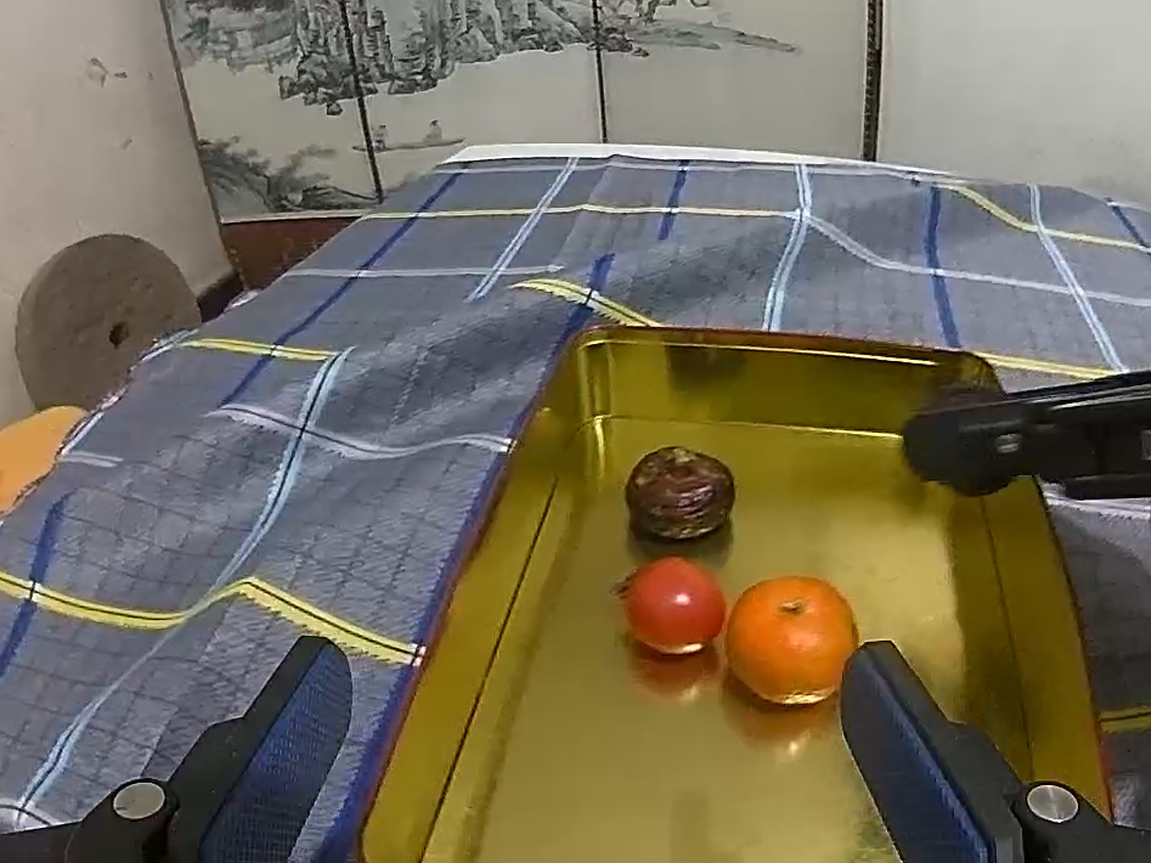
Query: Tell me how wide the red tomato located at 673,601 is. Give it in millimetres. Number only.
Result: 31
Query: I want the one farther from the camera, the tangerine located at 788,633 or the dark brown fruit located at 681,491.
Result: dark brown fruit
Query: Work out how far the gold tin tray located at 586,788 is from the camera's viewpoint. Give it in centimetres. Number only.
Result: 20.3
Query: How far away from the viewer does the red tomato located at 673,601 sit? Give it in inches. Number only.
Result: 8.8
